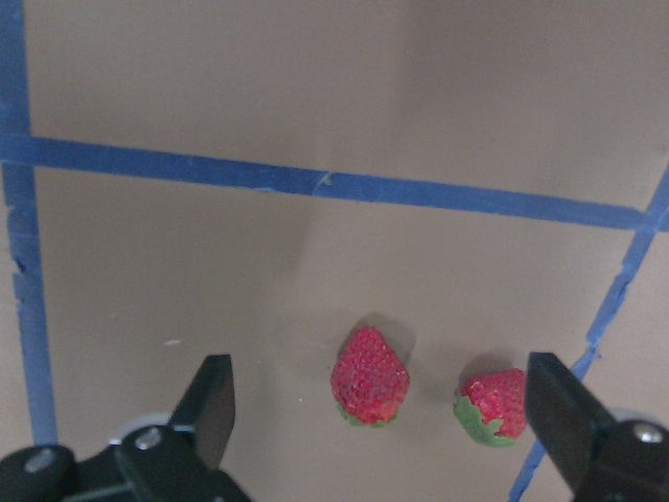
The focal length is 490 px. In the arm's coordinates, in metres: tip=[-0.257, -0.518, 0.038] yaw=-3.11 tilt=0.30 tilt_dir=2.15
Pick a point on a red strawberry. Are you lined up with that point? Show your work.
Red strawberry: pixel (370, 377)
Where the gripper would land: (355, 298)
Error right in the picture ~ 0.001 m
Error up in the picture ~ -0.022 m
Picture right, in the arm's axes = (cos(yaw), sin(yaw)) = (cos(-3.11), sin(-3.11)) = (-1.000, -0.032)
Picture up, in the arm's axes = (-sin(yaw), cos(yaw)) = (0.032, -1.000)
Move = error right * picture right + error up * picture up = 0.001 * (-1.000, -0.032) + (-0.022) * (0.032, -1.000) = (-0.002, 0.022) m
New position = tip + move = (-0.257, -0.518) + (-0.002, 0.022) = (-0.259, -0.496) m
Length of the move = sqrt((-0.002)**2 + 0.022**2) = 0.022 m
Lined up (within 0.02 m)? 0.022 >= 0.02, so no
